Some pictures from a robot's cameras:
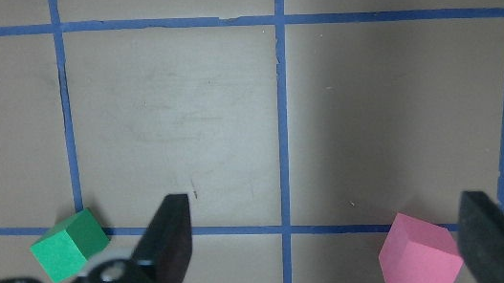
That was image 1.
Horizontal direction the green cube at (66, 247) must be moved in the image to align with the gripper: right.
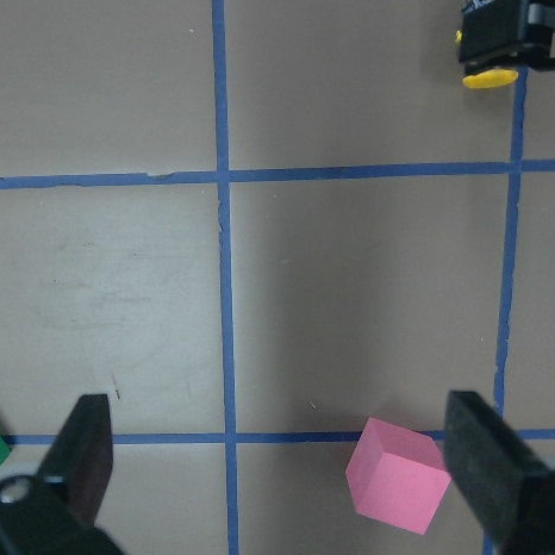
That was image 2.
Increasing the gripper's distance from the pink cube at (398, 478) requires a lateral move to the left.
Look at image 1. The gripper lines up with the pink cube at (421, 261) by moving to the right.
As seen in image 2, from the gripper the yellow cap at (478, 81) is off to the right.
